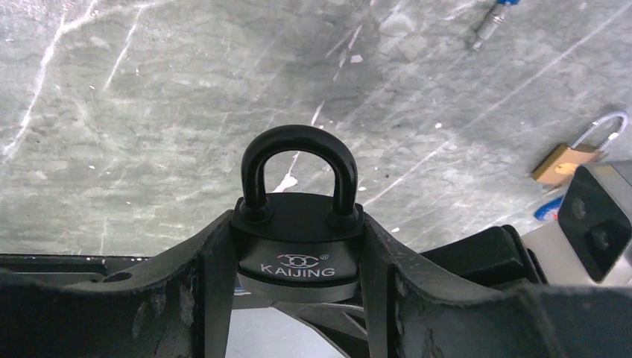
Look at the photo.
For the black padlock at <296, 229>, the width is 52 mm.
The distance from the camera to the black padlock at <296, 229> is 123 mm.
